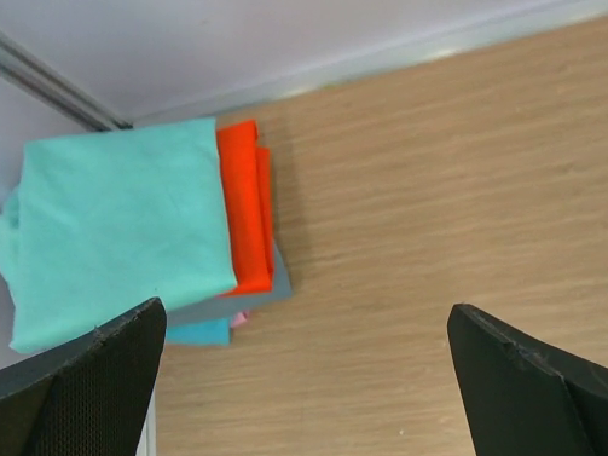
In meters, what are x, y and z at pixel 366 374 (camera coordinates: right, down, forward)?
(0.065, 0.151, 0.479)

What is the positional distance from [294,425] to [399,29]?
0.455m

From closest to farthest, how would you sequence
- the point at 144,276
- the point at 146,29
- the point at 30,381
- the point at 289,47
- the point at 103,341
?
the point at 30,381
the point at 103,341
the point at 144,276
the point at 146,29
the point at 289,47

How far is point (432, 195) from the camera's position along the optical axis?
0.508m

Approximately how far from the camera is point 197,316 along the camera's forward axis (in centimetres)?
48.8

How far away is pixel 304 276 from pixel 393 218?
0.386ft

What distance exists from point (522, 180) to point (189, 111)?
429 millimetres

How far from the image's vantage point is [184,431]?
20.70 inches

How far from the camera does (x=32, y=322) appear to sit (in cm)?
40.9

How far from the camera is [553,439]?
8.5 cm

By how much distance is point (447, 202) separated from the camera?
0.500 metres

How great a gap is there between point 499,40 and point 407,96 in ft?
0.381

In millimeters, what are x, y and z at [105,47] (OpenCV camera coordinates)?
(-223, -203, 552)

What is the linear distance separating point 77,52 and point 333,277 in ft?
1.264

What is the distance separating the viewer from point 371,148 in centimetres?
54.5

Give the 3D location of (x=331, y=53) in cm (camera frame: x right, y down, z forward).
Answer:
(3.4, -20.9, 58.1)

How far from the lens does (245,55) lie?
1.900ft

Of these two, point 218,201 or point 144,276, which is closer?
point 144,276

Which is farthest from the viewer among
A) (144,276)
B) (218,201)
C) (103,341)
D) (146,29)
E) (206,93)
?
(206,93)

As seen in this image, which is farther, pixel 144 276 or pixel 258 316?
pixel 258 316

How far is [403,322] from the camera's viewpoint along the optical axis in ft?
1.580

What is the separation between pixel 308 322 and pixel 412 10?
35.9 centimetres

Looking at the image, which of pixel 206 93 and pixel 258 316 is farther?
pixel 206 93
